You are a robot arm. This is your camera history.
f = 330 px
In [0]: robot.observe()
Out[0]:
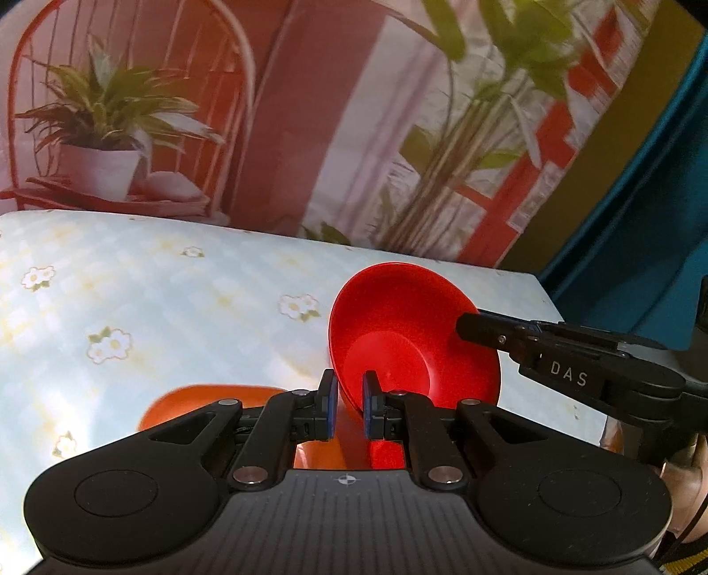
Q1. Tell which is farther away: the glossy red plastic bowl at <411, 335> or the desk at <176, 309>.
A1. the desk

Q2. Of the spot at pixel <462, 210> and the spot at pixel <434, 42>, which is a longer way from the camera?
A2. the spot at pixel <462, 210>

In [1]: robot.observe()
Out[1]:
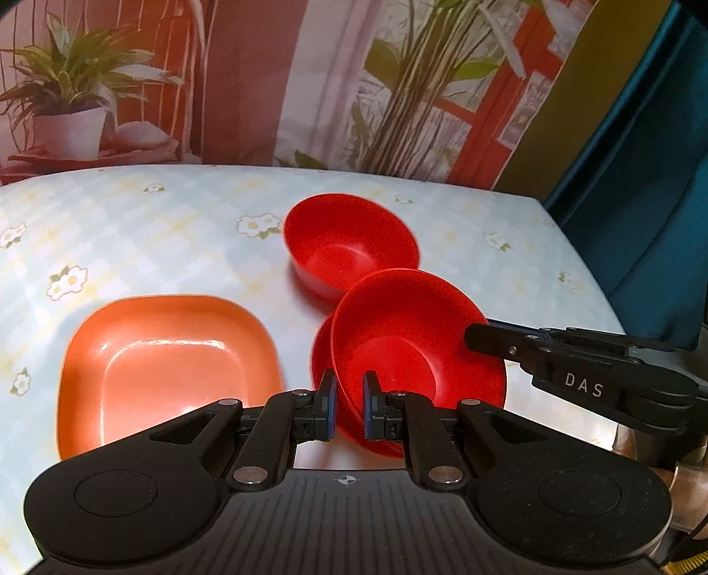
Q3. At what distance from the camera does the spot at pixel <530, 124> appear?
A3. 17.2 inches

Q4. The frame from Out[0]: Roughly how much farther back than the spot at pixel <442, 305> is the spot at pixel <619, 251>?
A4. 11.1 inches

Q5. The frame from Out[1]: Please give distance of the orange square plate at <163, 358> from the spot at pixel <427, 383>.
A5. 7.1 inches

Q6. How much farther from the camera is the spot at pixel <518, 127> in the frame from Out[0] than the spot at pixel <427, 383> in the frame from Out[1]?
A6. 7.1 inches

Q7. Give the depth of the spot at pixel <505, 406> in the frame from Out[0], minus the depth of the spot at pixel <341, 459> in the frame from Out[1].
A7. 5.8 inches

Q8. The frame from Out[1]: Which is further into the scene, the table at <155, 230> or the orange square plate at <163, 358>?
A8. the table

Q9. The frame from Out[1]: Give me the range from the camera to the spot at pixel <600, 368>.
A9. 4.6 inches

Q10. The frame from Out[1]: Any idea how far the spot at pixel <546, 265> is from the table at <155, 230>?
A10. 19.6 inches

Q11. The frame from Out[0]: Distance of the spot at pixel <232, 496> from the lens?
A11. 2.0 inches

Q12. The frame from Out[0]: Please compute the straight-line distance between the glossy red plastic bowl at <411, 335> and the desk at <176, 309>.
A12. 8.7 inches

